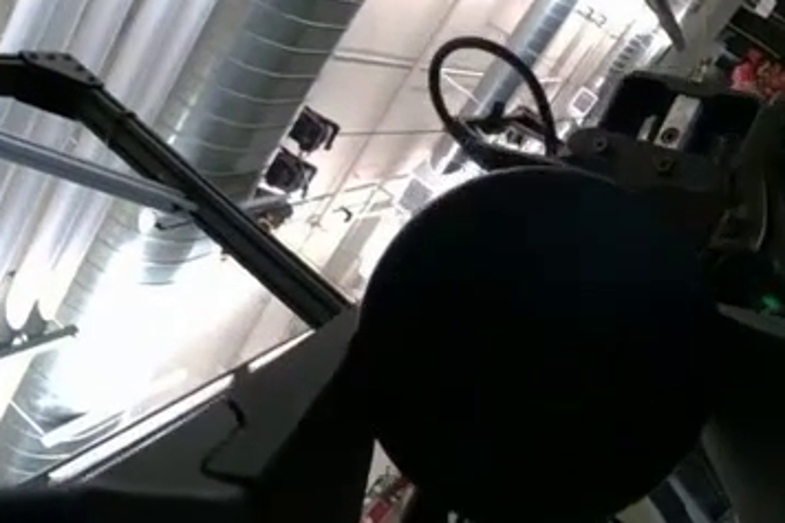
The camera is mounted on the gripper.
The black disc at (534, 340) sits 9 cm from the camera.
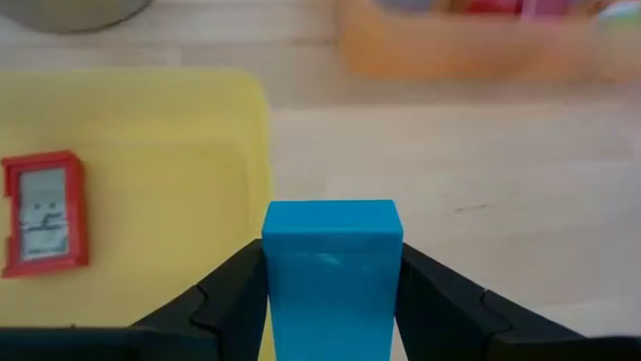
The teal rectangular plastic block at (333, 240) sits 9 cm from the camera.
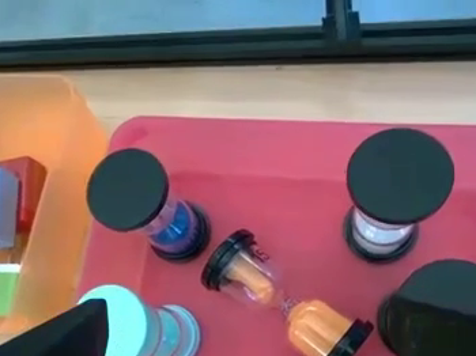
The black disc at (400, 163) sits 20 cm from the camera.
